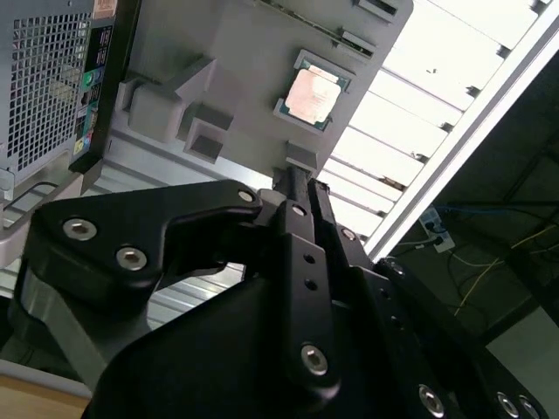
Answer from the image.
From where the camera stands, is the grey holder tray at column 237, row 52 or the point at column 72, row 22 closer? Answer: the point at column 72, row 22
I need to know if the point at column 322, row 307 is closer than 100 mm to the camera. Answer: yes
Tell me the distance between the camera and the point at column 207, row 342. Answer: 65 mm
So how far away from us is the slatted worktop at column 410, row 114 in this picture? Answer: 349 mm
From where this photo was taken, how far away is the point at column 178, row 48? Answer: 318 mm
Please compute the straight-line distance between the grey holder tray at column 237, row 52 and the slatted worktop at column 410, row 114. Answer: 182 mm
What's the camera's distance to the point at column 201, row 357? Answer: 62 mm
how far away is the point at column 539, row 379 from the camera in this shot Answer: 1483 mm
